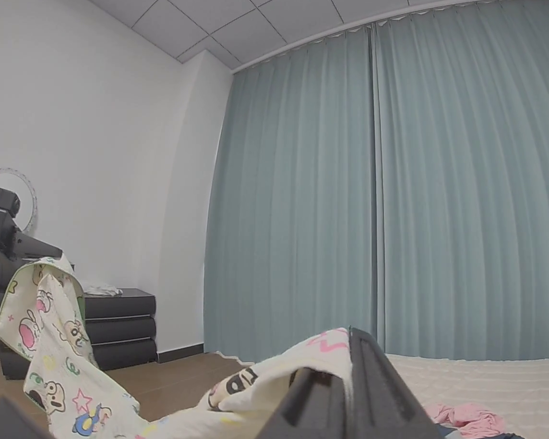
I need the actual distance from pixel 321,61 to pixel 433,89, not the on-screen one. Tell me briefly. ~1.05 meters
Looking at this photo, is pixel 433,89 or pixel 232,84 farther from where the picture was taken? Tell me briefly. Pixel 232,84 is further.
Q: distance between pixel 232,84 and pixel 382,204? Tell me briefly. Roughly 2.21 meters in a straight line.
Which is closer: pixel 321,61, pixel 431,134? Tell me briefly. Pixel 431,134, I think.
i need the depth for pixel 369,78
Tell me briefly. The camera is 1.62 meters from pixel 369,78.
